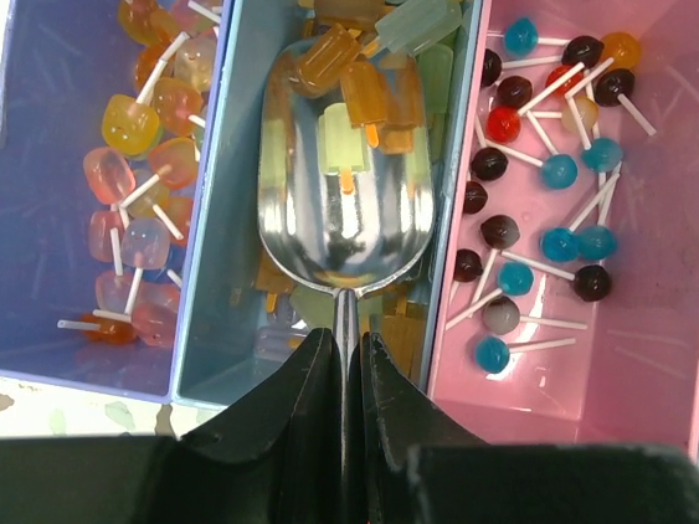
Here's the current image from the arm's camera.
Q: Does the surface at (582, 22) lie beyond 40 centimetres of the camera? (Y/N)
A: N
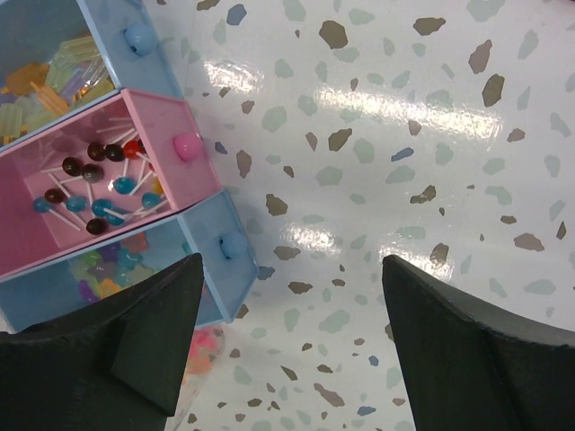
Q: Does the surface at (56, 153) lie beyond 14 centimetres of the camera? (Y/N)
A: Y
